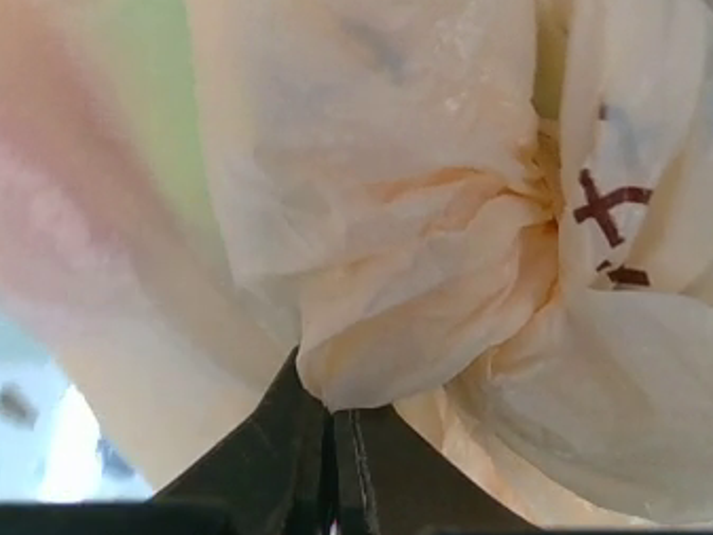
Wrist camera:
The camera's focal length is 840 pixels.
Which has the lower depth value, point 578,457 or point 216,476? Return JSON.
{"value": "point 216,476"}
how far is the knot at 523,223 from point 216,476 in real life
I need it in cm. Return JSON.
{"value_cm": 6.3}
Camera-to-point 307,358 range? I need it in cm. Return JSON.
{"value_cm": 11.7}
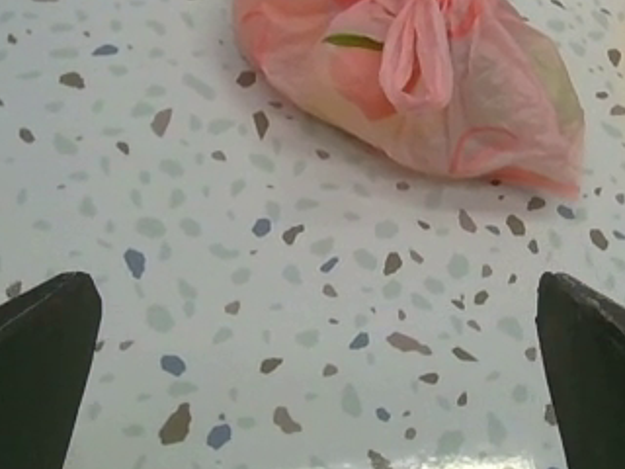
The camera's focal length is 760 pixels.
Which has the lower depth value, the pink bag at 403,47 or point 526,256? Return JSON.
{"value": "pink bag at 403,47"}
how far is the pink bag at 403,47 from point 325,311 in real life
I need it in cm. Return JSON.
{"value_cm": 18.2}
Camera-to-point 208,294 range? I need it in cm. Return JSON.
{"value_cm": 50.3}
